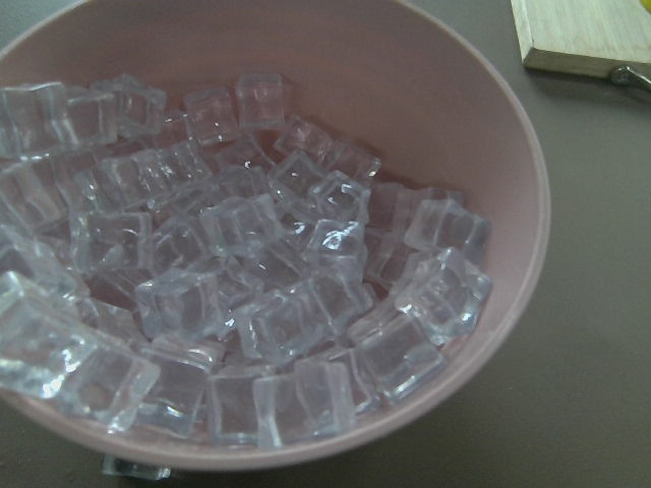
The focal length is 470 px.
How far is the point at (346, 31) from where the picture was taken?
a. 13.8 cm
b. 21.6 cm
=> b. 21.6 cm
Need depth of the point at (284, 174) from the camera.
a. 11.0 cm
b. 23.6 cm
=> b. 23.6 cm
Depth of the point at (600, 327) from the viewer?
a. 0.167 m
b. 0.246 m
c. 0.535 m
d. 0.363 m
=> b. 0.246 m
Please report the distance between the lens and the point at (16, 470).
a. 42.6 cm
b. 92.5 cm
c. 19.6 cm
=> c. 19.6 cm
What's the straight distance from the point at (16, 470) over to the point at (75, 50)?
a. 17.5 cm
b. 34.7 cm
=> a. 17.5 cm
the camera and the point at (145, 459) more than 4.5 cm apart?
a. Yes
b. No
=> a. Yes
